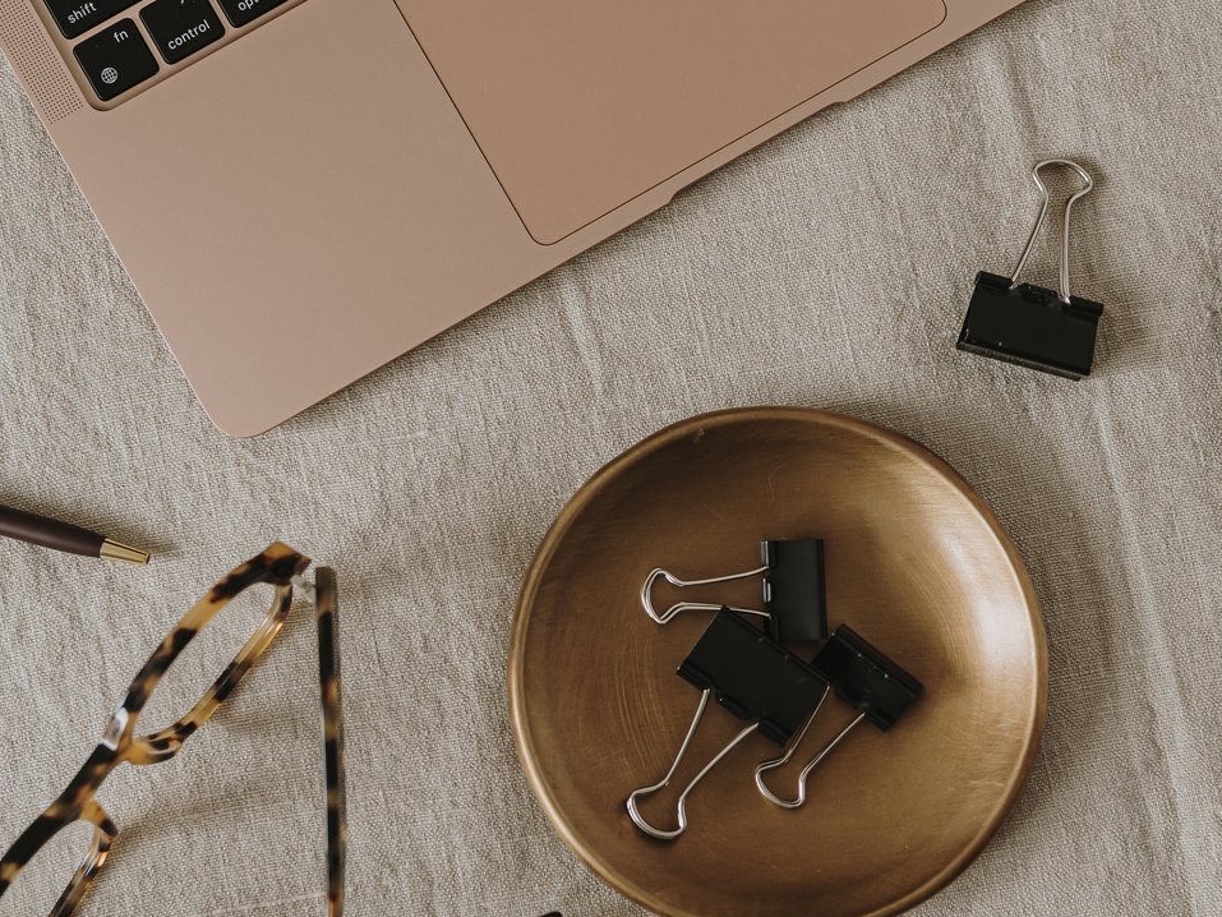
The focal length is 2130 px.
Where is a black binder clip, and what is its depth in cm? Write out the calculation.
Location: (739, 692)
Edge pixels: (642, 830), (778, 643)
Size in the image = sqrt((778 - 642)^2 + (830 - 643)^2) = 231 px
Actual size ≈ 5.8 cm
Distance = focal length * actual size / size in the image = 2130 * 5.8 / 231 = 53.5 cm
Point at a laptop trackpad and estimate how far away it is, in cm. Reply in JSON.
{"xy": [665, 1], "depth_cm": 54.8}
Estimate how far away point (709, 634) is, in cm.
53.1
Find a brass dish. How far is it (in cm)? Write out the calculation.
Location: (870, 585)
Edge pixels: (525, 585), (1031, 760)
Size in the image = sqrt((1031 - 525)^2 + (760 - 585)^2) = 535 px
Actual size ≈ 13.7 cm
Distance = focal length * actual size / size in the image = 2130 * 13.7 / 535 = 54.5 cm
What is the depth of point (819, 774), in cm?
54.3
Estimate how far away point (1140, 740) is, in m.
0.560
